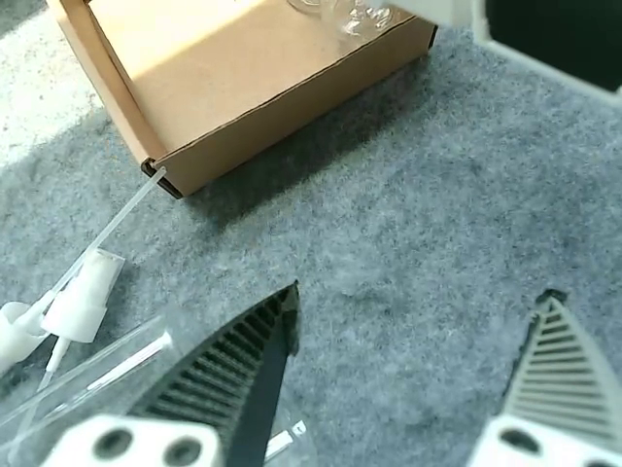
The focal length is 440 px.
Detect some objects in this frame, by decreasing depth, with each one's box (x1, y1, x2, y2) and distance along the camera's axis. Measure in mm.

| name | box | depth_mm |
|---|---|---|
| clear glass object | [321, 0, 398, 43] | 234 |
| cardboard box | [48, 0, 435, 198] | 234 |
| clear glass object | [0, 317, 318, 467] | 201 |
| white spray nozzle | [0, 302, 48, 376] | 194 |
| white spray nozzle | [42, 249, 124, 343] | 192 |

